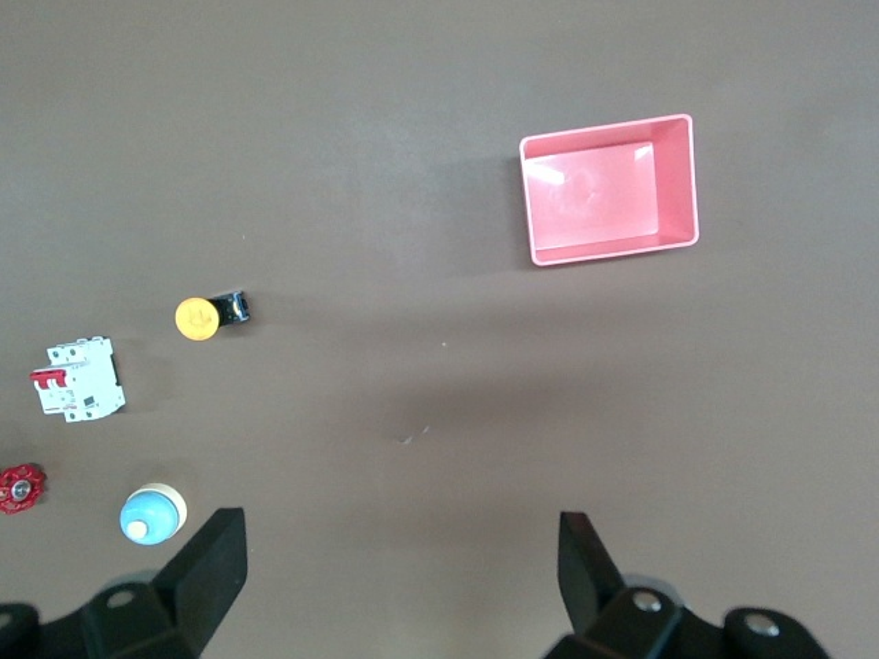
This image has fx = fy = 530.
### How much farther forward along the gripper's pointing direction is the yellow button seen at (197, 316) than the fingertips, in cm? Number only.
30.8

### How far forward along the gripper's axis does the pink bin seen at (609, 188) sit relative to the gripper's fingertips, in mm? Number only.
368

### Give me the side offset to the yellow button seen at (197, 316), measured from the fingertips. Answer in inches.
left: 7.9

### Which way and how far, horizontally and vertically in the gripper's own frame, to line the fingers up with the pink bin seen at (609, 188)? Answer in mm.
right: 175, up: 156

